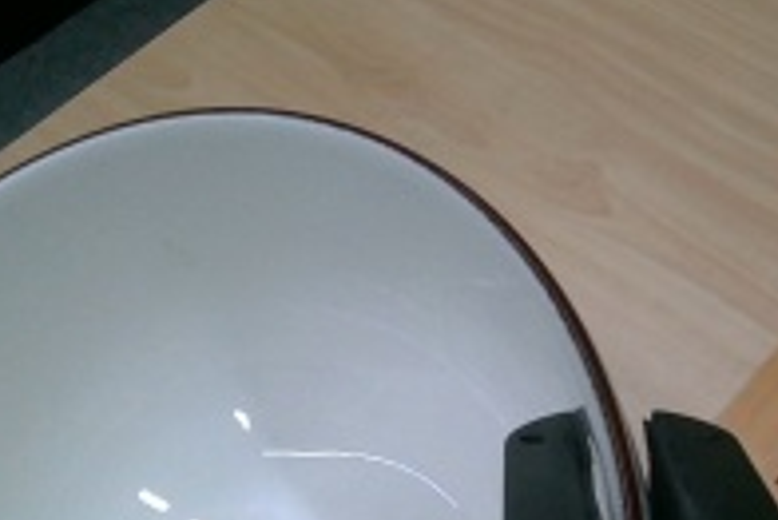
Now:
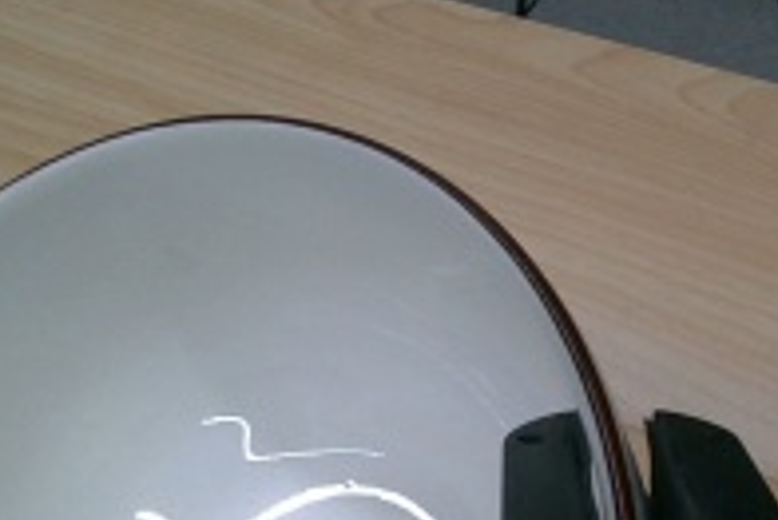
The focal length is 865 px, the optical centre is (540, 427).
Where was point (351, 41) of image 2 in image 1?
out of view
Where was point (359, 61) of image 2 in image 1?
[774, 5]
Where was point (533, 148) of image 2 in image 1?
out of view
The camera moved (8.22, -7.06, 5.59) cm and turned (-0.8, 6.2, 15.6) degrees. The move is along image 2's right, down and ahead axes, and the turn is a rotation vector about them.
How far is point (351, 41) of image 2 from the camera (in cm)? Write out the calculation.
In image 1: out of view, so can't triangulate
Depth ~ 35.3 cm
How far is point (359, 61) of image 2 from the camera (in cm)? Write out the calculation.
In image 1: (774, 5)
Lens distortion: small
With the camera's turn undone = (774, 5) rotated by (0.8, -6.2, -15.6) degrees = (557, -38)
Parallax in x = 557 - 359 = 198 px
Pixels from centre = 557 - 540 = 17 px
Depth = (focal length * move right - pixels from centre * move ahead) / parallax = (865 * 8.22 - 17 * 5.59) / 198 = (7110.3 - 95.03) / 198 = 7015.27 / 198 = 35.4 cm
